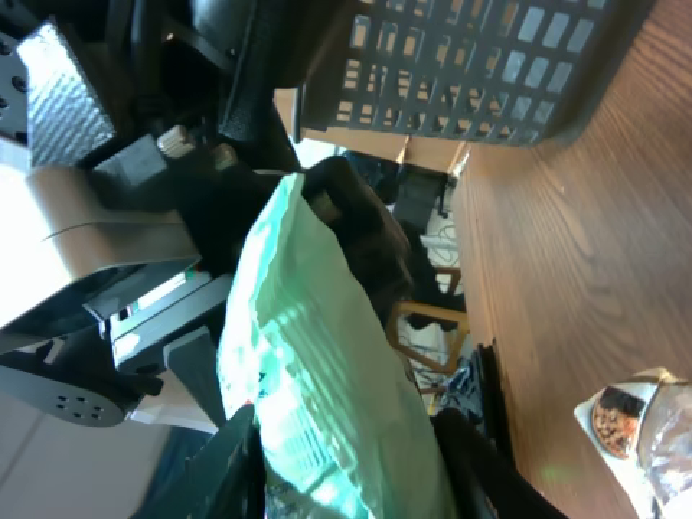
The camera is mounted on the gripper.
How far away from the viewer does pixel 594,326 sit?
Options: 15 inches | 8 inches
15 inches
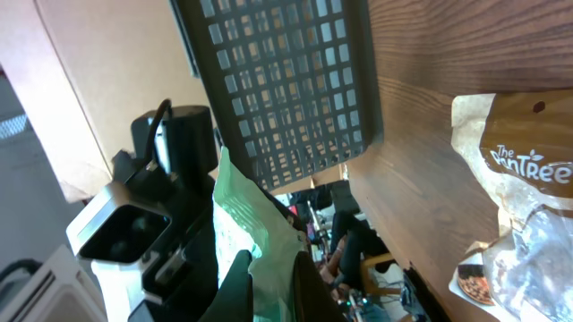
How far away from the viewer does pixel 72,88 sit?
Options: 56 inches | 32 inches
32 inches
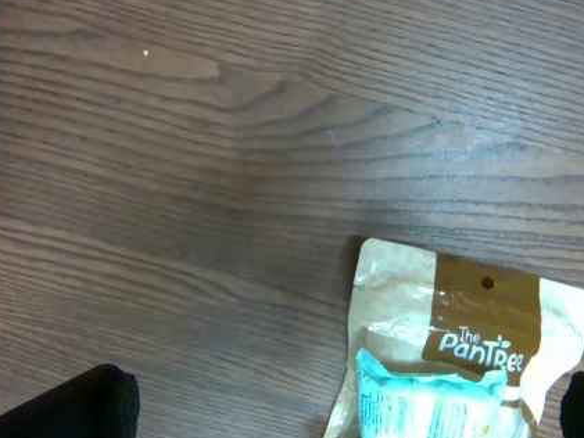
How far away from the viewer does pixel 35,110 sit?
Options: 7 inches | 3 inches | 4 inches | 11 inches
11 inches
